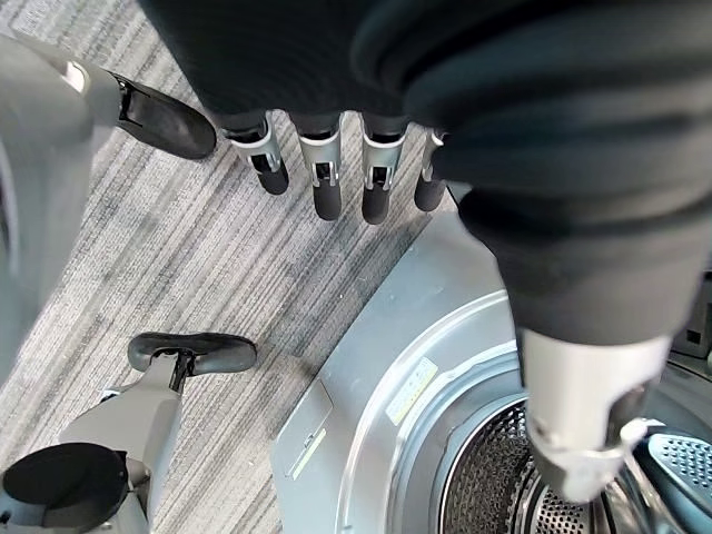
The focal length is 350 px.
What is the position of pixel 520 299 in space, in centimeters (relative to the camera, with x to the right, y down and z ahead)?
(3.0, 0.2, 6.7)

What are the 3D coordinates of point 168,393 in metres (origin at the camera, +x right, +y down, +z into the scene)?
(-0.241, 0.132, 0.434)

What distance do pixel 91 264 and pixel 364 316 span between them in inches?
17.00

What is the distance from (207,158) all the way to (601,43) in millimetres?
579

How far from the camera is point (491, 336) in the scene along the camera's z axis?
38.2 centimetres

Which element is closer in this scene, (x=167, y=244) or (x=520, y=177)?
(x=520, y=177)

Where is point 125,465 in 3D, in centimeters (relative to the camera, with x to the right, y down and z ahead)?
(-17.7, 13.3, 26.0)

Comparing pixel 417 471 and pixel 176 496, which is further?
pixel 176 496

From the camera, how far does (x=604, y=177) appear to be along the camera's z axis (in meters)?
0.047

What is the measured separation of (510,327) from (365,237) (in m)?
0.298

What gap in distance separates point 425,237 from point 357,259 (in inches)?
4.85

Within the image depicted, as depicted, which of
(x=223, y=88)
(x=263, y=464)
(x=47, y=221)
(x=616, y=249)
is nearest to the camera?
(x=616, y=249)

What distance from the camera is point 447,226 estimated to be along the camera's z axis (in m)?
0.574

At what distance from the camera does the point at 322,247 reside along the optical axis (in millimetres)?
584

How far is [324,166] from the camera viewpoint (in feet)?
0.525

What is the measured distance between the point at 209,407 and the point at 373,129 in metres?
0.605

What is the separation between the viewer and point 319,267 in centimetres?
59.1

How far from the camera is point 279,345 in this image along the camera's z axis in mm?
609

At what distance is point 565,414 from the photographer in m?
0.069

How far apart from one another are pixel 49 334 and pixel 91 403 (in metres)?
0.130

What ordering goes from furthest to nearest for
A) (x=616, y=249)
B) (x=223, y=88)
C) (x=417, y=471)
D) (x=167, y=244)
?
(x=167, y=244), (x=417, y=471), (x=223, y=88), (x=616, y=249)

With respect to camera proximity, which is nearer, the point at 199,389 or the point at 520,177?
the point at 520,177

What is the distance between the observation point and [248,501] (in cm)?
67.8
